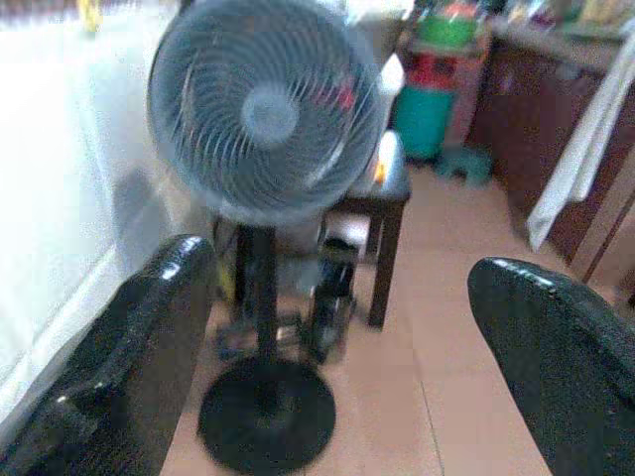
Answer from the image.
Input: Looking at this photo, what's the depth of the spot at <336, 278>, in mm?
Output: 983mm
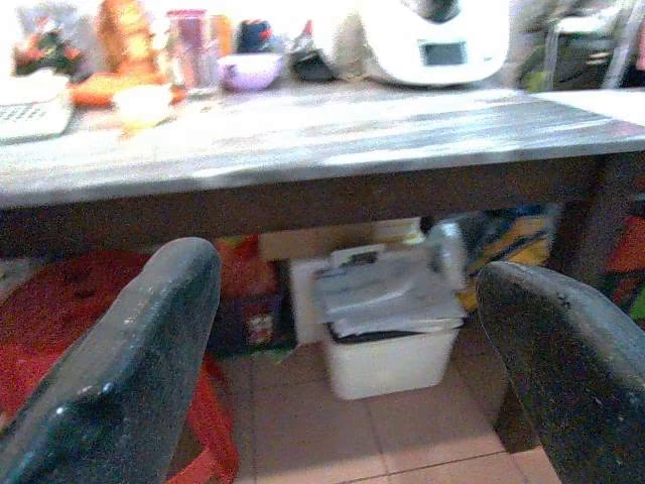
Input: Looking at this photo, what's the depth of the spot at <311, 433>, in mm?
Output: 931mm
